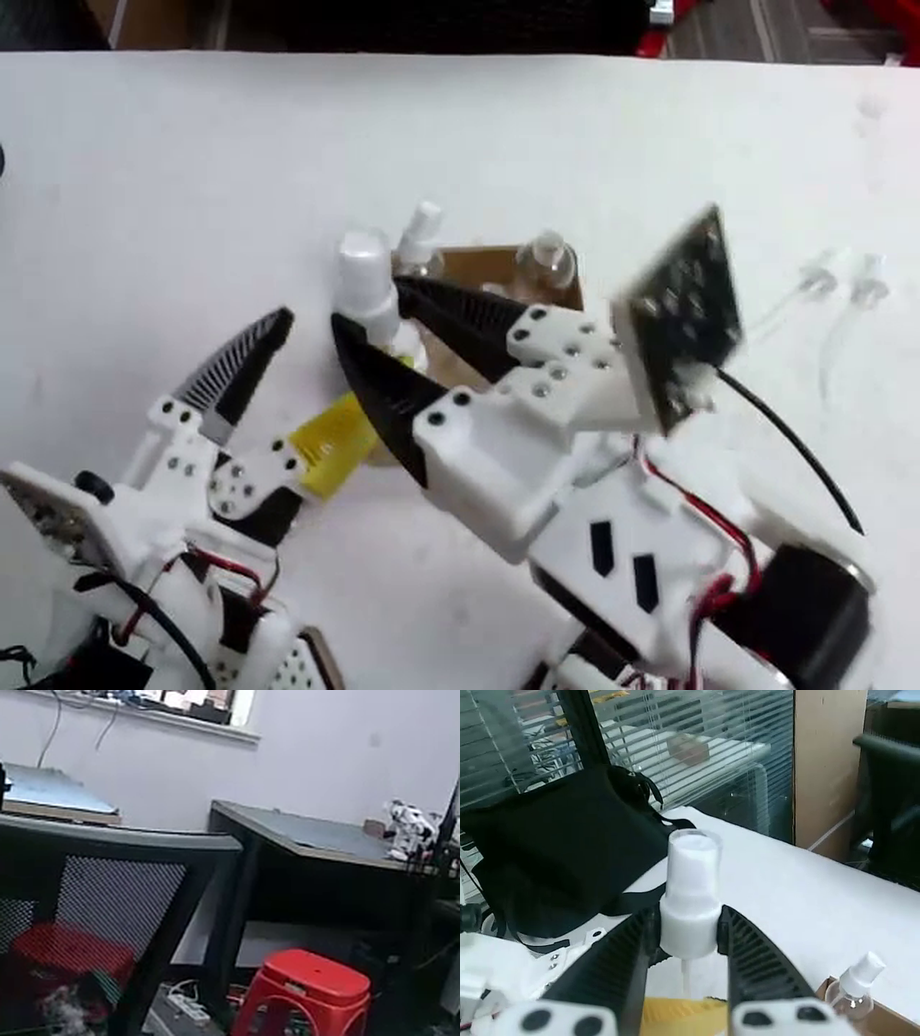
Judge whether the spot at pixel (x=388, y=818) lies more than 3.6 m away from the camera. Return a boolean.
Answer: false
the spot at pixel (x=54, y=874) or the spot at pixel (x=224, y=701) nearer to camera
Answer: the spot at pixel (x=54, y=874)
Quick one: depth of the spot at pixel (x=224, y=939)?
Answer: 2.22 m
depth of the spot at pixel (x=168, y=754)
Answer: 2.18 m
So is the spot at pixel (x=210, y=718) further from the camera than 5 m, would you say? Return a boolean.
Answer: false
In this picture, how far from the camera is the spot at pixel (x=235, y=758)?
Answer: 2.30 m
